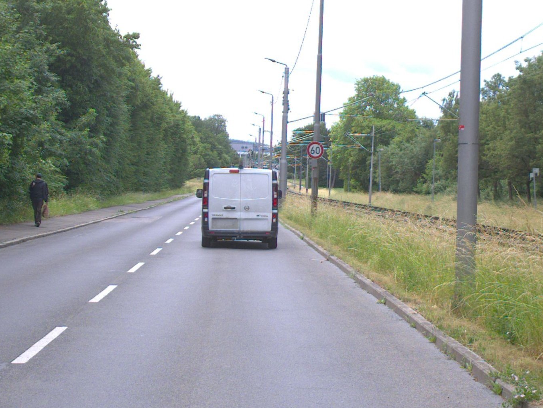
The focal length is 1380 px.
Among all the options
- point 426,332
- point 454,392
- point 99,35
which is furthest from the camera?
point 99,35

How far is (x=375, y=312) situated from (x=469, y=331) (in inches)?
133

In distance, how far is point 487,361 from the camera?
438 inches

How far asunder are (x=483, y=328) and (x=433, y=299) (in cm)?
460

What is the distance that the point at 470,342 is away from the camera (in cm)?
1248

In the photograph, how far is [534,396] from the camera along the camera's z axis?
912cm

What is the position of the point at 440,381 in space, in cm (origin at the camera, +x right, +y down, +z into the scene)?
(131, 136, 1061)

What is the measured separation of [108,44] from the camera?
7674 cm

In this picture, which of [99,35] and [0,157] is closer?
[0,157]

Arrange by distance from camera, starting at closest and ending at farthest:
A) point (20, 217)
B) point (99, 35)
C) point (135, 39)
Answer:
point (20, 217) → point (99, 35) → point (135, 39)

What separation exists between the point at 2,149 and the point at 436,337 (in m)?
26.4

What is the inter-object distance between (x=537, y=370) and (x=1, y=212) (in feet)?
105

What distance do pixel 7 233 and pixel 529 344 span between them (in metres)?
25.6

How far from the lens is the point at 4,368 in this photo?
10946 millimetres

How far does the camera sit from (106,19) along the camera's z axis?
7505 cm

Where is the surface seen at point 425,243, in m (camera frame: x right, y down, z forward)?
(2.21, 0.57, 19.72)

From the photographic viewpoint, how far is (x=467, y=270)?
15528 millimetres

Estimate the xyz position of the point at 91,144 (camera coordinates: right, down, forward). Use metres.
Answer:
(-8.66, -2.85, 66.12)

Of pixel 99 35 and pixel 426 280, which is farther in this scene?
pixel 99 35

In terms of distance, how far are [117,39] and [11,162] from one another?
3943 centimetres

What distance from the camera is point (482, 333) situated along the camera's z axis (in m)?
13.0

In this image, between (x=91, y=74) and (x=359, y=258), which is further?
(x=91, y=74)

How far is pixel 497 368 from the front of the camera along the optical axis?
35.6 feet
